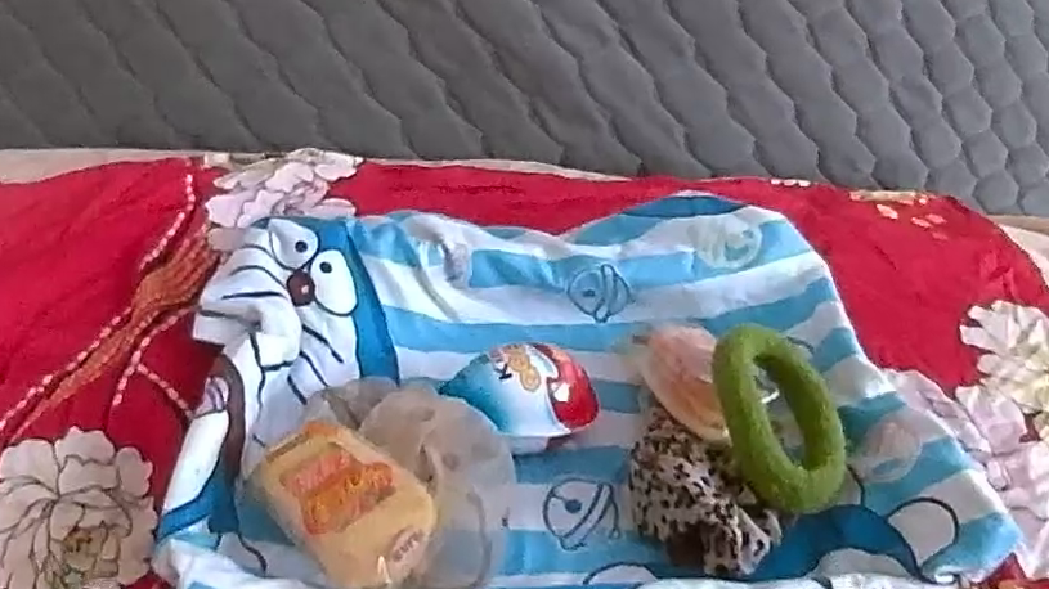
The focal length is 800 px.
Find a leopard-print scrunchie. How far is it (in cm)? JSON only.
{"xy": [702, 507], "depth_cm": 26.8}
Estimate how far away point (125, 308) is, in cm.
36.8
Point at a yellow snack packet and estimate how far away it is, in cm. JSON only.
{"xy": [343, 499], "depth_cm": 23.9}
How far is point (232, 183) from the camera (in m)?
0.458
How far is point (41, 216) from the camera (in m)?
0.417
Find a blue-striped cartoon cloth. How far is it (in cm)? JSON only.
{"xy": [491, 259], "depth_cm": 38.1}
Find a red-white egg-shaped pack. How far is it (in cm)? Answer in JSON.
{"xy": [534, 394], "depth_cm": 30.1}
